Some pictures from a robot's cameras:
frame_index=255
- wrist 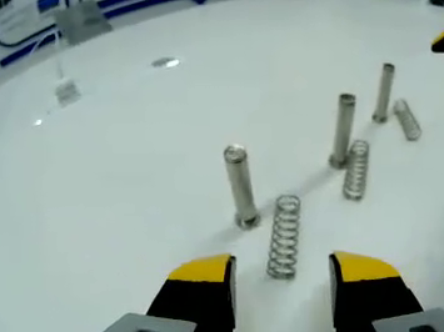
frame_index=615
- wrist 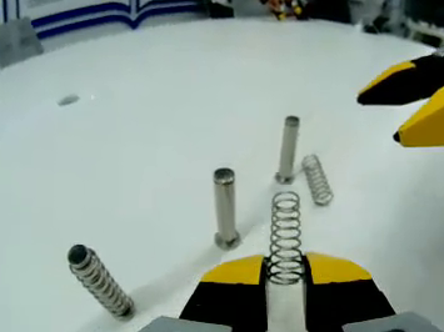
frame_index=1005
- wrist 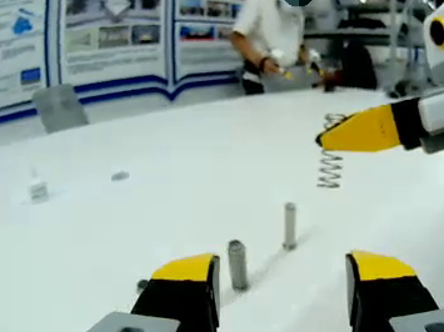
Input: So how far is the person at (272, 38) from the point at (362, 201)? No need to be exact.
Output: Somewhere around 135 centimeters.
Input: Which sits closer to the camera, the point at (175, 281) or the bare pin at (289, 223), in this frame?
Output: The nearer one is the point at (175, 281).
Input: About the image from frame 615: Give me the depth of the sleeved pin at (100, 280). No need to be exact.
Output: I'd estimate 11 centimeters.
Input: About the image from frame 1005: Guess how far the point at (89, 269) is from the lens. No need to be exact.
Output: That's 27 centimeters.
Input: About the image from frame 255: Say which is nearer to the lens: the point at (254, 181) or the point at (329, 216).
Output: It's the point at (329, 216).
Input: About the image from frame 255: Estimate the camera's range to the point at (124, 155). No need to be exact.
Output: Depth: 24 centimeters.
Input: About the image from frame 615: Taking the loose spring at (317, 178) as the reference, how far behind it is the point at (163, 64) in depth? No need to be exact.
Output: 30 centimeters farther.
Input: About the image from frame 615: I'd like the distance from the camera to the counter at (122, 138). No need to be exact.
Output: It's 28 centimeters away.
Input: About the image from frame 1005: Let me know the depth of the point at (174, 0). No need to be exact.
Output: 201 centimeters or so.
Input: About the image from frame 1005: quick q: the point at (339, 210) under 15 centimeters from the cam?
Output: No
